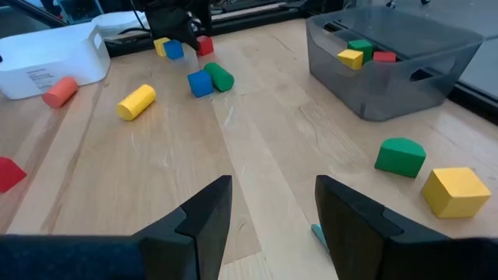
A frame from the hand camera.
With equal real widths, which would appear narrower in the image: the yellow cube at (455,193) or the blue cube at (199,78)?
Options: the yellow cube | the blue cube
the blue cube
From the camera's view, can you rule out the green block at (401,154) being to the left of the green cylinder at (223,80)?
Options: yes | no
yes
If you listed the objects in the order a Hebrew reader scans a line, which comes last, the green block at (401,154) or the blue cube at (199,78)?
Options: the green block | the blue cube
the blue cube
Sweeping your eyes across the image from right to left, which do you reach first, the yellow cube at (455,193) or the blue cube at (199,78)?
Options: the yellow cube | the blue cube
the yellow cube
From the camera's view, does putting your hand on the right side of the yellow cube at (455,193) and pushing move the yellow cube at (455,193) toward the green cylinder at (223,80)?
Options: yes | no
yes
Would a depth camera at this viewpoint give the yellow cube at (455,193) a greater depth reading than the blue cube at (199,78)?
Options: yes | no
no
